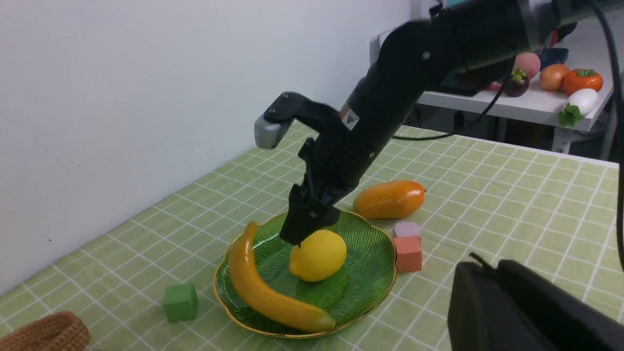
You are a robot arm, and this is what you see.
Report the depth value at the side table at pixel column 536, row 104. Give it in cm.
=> 94.5 centimeters
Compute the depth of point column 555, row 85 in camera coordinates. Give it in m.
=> 0.962 meters
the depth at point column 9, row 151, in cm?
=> 60.0 centimeters
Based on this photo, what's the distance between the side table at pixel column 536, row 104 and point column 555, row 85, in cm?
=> 7.0 centimeters
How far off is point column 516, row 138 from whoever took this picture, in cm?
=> 103.8 centimeters
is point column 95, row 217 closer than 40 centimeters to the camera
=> nope
